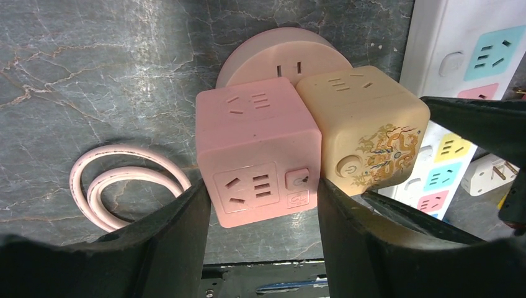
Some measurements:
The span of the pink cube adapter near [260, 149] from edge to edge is 5.7 cm.
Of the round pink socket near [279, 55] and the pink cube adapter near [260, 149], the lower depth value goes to the pink cube adapter.
